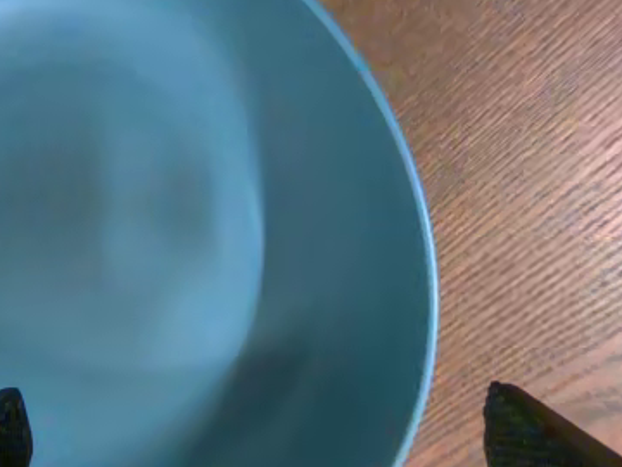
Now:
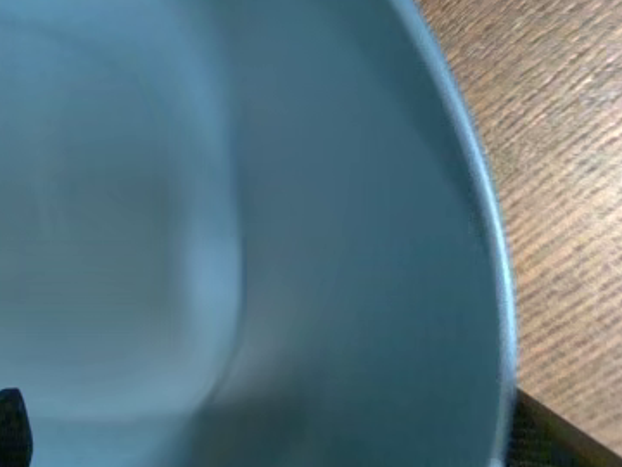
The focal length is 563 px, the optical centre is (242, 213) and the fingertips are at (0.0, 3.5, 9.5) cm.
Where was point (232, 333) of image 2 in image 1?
[257, 294]
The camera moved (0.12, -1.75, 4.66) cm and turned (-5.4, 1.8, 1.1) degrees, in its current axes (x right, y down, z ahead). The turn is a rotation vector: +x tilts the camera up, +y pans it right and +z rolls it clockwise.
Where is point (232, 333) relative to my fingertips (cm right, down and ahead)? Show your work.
In image 1: (257, 294)
Lens distortion: small
Without the rotation = (257, 294) rotated by (5.4, -1.8, -1.1) degrees = (240, 240)
Parallax in y = 240 - 333 = -93 px
Pixels from centre = 240 - 213 = 27 px
Depth = (focal length * move down - pixels from centre * move ahead) / parallax = (563 * (-1.75) - 27 * 4.66) / (-93) = (-985.25 - 125.82) / (-93) = -1111.07 / (-93) = 11.9 cm
Right of the camera = (x - centre x) * depth / focal length = (232 - 242) * 11.9 / 563 = -0.2 cm
Down from the camera = (y - centre y) * depth / focal length = (333 - 213) * 11.9 / 563 = 2.5 cm
Offset = (right, down, depth) - fingertips = (-0.2, 2.5, 11.9) - (0.0, 3.5, 9.5) = (-0.2, -1.0, 2.4) cm
Between the fingers? no
